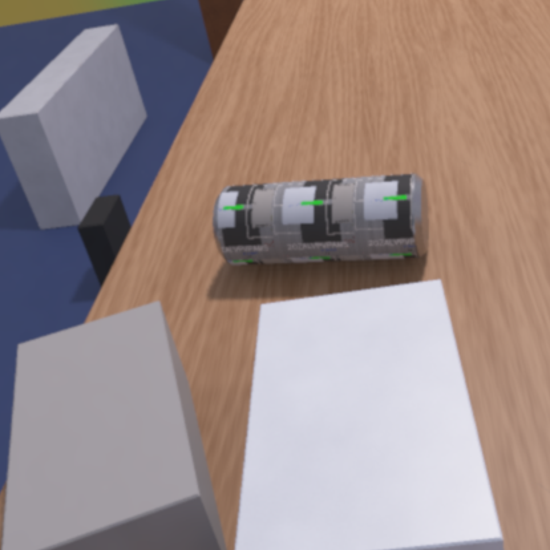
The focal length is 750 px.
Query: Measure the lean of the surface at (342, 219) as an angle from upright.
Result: 31°
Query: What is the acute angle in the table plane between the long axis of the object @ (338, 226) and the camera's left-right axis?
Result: 13°
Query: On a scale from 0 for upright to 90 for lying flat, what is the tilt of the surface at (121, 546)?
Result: 0°
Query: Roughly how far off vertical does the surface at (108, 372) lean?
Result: 90°
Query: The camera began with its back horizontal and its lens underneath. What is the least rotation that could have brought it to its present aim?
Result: 57°
